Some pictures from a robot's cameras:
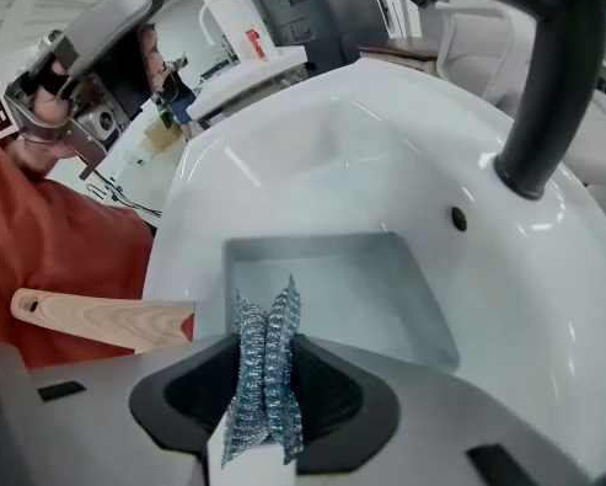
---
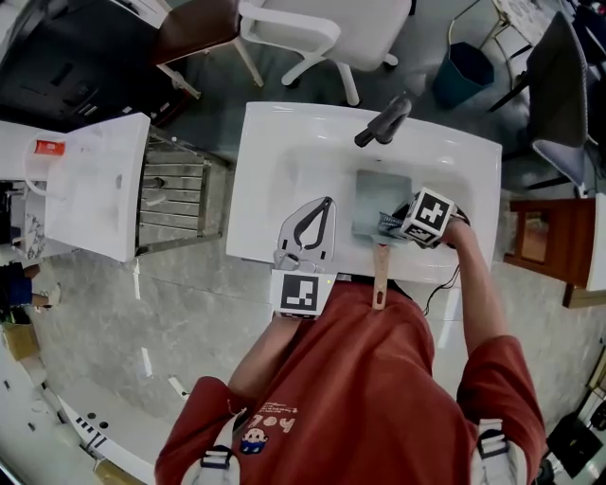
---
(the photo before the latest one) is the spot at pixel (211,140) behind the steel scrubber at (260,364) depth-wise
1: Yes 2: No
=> 1
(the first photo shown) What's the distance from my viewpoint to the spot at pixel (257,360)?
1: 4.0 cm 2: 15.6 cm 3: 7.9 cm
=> 3
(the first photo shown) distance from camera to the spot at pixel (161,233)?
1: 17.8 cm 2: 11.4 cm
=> 1
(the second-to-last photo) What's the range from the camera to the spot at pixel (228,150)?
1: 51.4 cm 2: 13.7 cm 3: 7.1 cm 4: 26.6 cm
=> 4
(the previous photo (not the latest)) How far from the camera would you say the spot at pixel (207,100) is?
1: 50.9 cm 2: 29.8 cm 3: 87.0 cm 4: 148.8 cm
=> 1
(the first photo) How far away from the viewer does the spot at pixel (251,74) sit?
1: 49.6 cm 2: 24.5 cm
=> 1
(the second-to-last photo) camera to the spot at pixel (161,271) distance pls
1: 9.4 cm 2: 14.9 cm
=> 2
